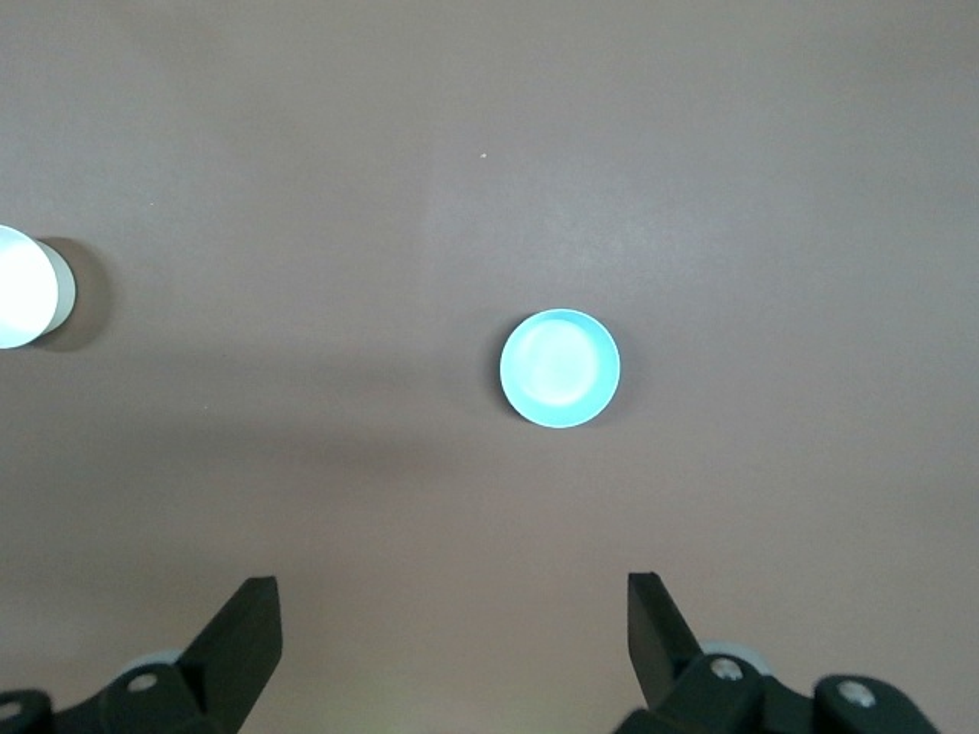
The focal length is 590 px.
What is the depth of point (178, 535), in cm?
65.4
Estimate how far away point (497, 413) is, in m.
0.638
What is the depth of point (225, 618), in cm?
13.2
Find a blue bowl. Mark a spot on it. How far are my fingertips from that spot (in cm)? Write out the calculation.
Where the fingertips would meet: at (454, 584), depth: about 16.4 cm
Blue bowl: at (559, 363), depth: about 62.3 cm
Forward = object depth - fingertip depth = 62.3 - 16.4 = 45.9 cm
Right of the fingertips: about 8.0 cm
Down from the fingertips: about -6.6 cm
Straight-line distance = sqrt(forward^2 + right^2 + down^2) = sqrt(45.9^2 + 8.0^2 + (-6.6)^2) = 47.1 cm
